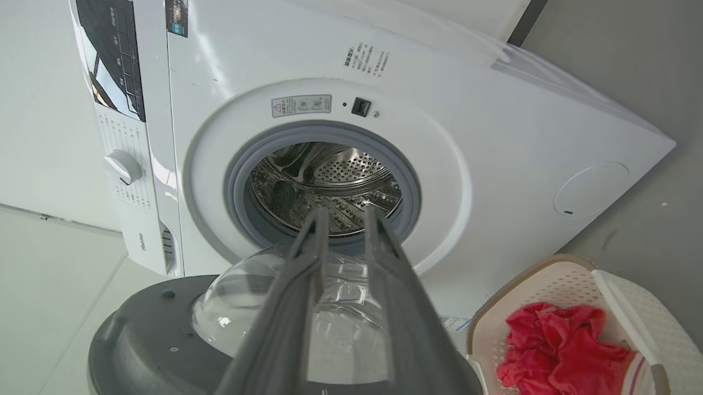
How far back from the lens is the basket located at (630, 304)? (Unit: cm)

34.7 cm

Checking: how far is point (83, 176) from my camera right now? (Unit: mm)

1612 mm

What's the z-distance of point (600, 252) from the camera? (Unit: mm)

529 mm

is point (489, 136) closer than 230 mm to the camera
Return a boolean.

false

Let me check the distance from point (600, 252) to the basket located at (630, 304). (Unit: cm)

21.6 cm

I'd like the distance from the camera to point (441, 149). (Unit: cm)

44.2 cm

